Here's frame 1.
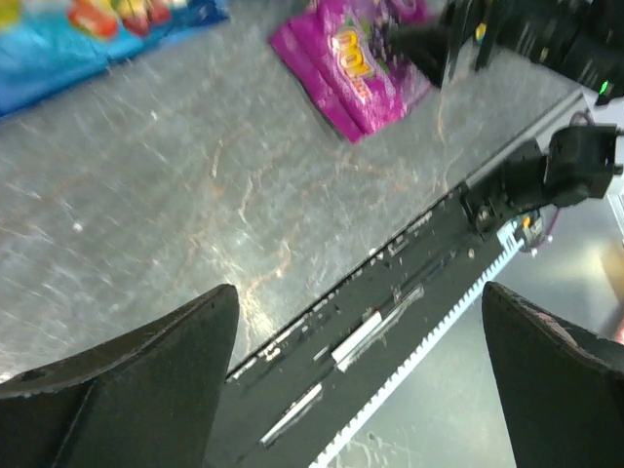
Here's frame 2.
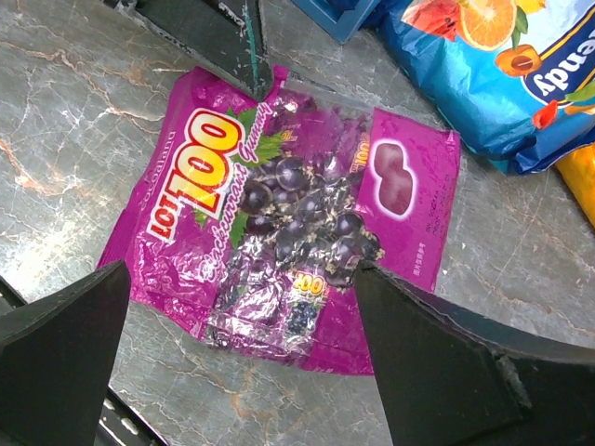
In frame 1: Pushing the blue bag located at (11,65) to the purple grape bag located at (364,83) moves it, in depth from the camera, farther
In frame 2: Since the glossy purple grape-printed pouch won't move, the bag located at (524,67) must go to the left in the image to meet it.
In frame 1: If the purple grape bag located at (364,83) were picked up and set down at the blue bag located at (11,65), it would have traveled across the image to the left.
